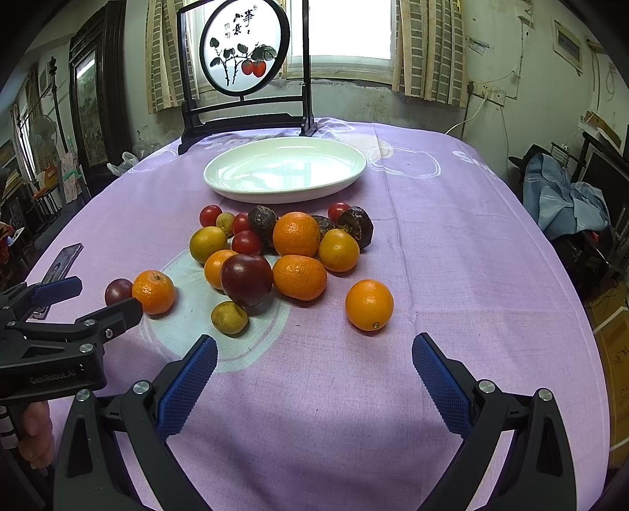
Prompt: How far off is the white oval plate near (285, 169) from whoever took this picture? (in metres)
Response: 0.385 m

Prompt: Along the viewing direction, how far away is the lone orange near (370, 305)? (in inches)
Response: 6.6 in

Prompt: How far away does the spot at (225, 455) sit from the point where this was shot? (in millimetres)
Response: 114 mm

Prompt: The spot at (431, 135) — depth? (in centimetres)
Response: 53.7 cm

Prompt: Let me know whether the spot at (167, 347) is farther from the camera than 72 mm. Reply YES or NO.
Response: YES

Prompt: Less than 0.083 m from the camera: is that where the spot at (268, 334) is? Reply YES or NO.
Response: NO

